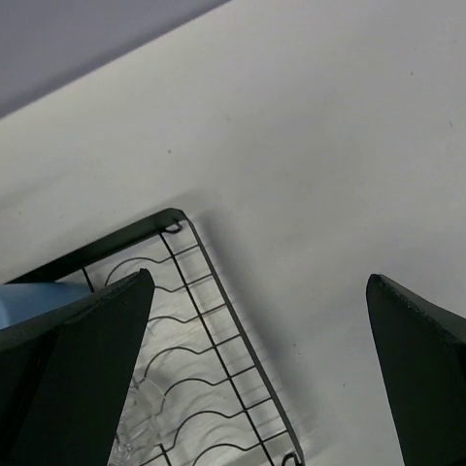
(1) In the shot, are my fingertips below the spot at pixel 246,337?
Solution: no
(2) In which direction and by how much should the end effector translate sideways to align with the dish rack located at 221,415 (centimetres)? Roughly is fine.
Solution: 5 cm left
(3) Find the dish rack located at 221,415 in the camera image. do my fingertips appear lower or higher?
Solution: higher
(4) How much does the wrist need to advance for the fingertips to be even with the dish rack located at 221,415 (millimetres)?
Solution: ~23 mm
